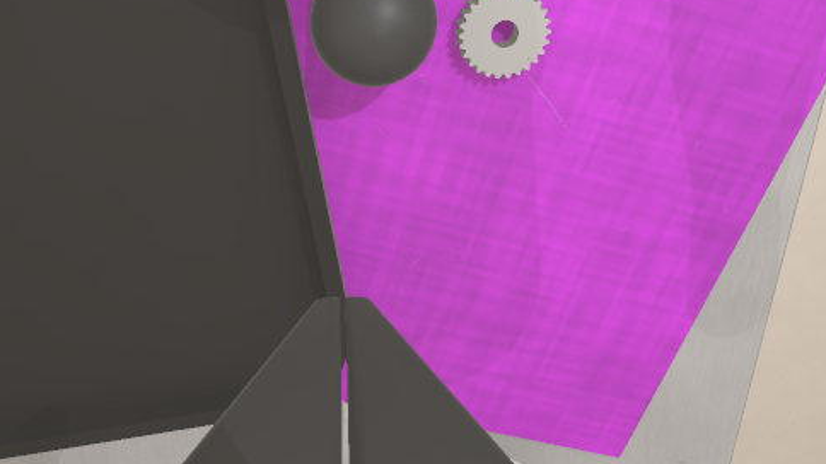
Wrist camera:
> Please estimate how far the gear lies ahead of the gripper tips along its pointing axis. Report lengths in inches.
7.3
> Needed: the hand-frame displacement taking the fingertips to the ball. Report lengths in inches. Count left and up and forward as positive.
(-0.4, 0.1, 6.0)
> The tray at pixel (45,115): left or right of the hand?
left
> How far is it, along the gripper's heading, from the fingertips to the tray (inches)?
7.4
